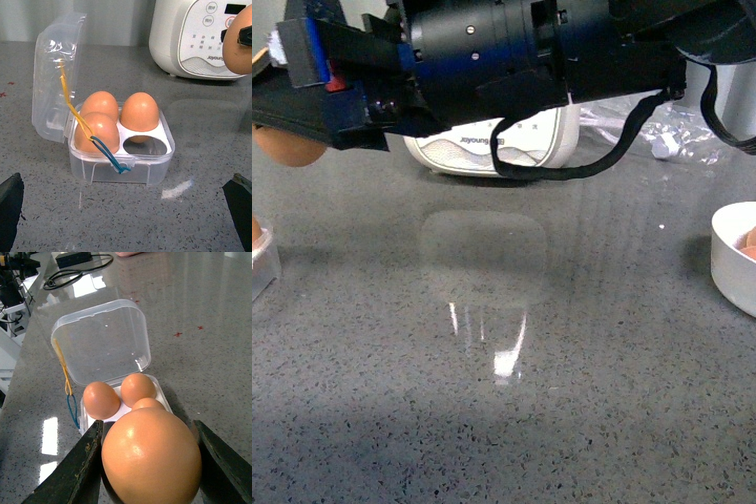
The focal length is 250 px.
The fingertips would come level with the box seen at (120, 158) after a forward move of 10 centimetres.
